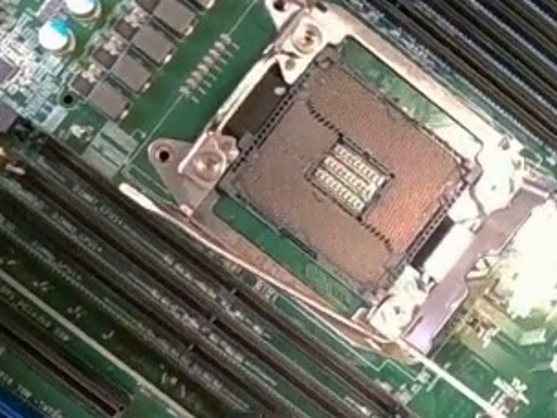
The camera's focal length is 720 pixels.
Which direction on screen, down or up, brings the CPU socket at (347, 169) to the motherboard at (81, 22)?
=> Up
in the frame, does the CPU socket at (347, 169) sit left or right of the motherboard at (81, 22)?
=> Right
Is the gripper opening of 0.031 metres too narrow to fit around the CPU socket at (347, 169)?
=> Yes
